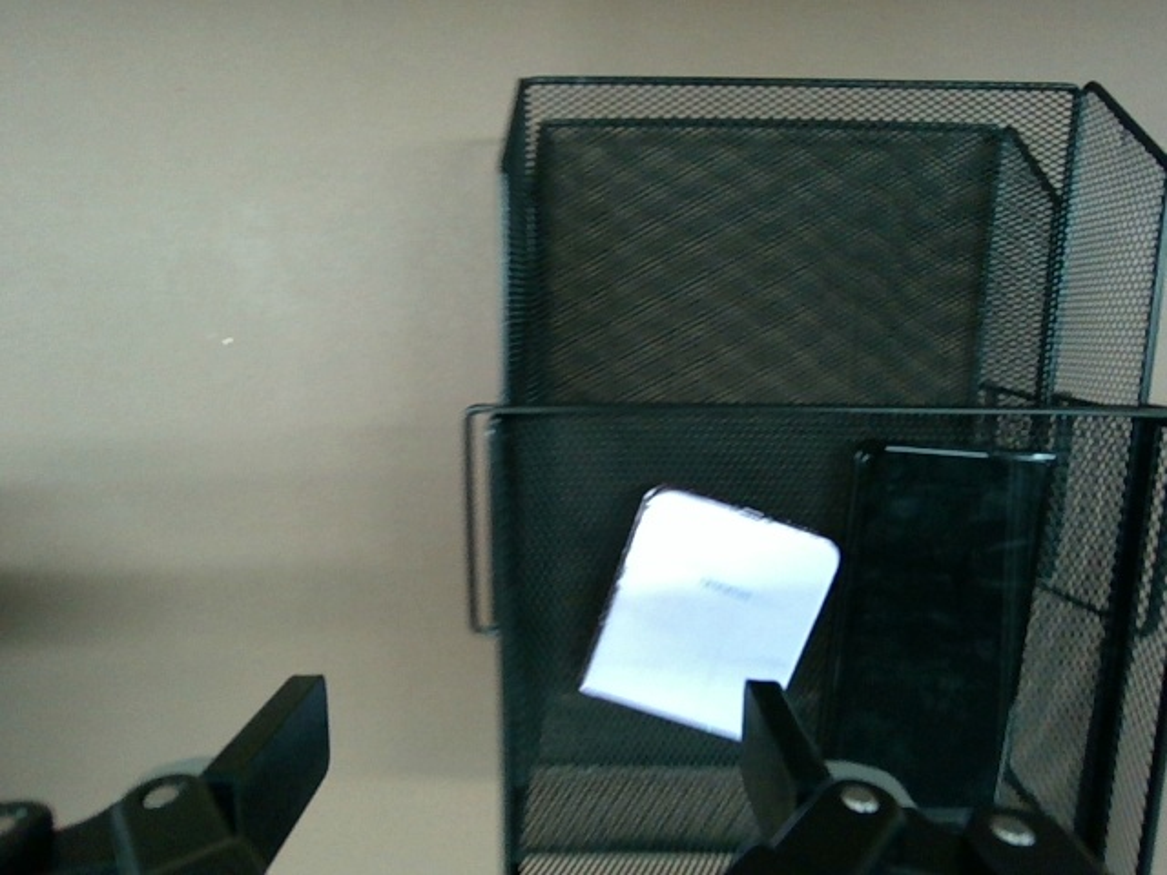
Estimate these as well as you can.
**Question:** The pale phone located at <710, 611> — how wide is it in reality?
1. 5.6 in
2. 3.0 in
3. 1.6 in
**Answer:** 2

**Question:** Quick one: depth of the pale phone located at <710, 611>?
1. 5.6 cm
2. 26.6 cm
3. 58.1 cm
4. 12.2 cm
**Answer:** 2

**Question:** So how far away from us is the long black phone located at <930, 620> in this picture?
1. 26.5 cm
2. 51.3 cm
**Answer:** 1

